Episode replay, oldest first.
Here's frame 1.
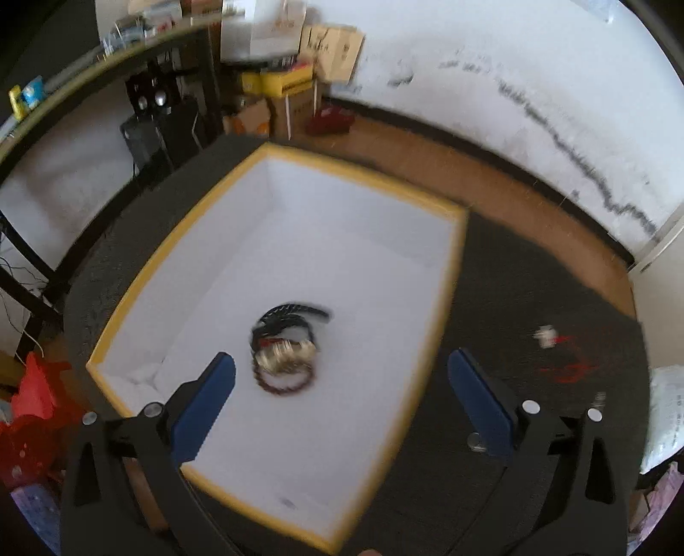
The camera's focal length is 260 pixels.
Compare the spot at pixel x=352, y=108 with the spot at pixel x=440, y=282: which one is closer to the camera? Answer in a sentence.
Comparing the spot at pixel x=352, y=108 with the spot at pixel x=440, y=282, the nearer to the camera is the spot at pixel x=440, y=282.
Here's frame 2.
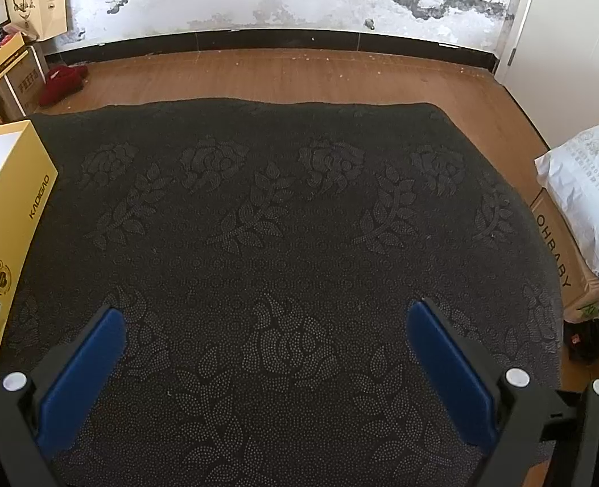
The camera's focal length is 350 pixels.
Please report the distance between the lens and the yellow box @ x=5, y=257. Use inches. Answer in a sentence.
The estimated depth of the yellow box @ x=5, y=257 from the camera is 12.0 inches.
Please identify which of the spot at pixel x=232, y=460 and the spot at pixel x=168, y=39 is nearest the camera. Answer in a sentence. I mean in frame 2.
Comparing the spot at pixel x=232, y=460 and the spot at pixel x=168, y=39, the smaller distance from the camera belongs to the spot at pixel x=232, y=460.
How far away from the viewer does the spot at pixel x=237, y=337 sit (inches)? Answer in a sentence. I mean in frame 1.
From the lens, the spot at pixel x=237, y=337 is about 10.9 inches away.
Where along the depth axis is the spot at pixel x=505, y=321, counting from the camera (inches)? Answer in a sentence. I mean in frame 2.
The estimated depth of the spot at pixel x=505, y=321 from the camera is 13.9 inches.
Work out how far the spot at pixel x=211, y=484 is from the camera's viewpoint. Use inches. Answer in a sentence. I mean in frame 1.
The z-distance from the camera to the spot at pixel x=211, y=484 is 7.4 inches.
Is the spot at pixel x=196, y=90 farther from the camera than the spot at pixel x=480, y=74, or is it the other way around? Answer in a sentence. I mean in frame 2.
When the spot at pixel x=196, y=90 and the spot at pixel x=480, y=74 are compared by camera distance, the farther is the spot at pixel x=480, y=74.
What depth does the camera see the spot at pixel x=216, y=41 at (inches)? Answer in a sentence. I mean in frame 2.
The picture puts the spot at pixel x=216, y=41 at a depth of 56.4 inches.
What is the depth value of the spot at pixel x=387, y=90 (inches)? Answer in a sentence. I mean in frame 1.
Measured from the camera, the spot at pixel x=387, y=90 is 47.3 inches away.
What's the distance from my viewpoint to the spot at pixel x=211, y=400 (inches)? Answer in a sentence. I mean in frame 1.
The estimated depth of the spot at pixel x=211, y=400 from the camera is 3.2 inches.
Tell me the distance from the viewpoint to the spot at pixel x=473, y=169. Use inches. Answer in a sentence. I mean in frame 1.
The depth of the spot at pixel x=473, y=169 is 48.7 inches.
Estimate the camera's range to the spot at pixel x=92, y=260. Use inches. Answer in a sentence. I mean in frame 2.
The camera depth at the spot at pixel x=92, y=260 is 14.2 inches.
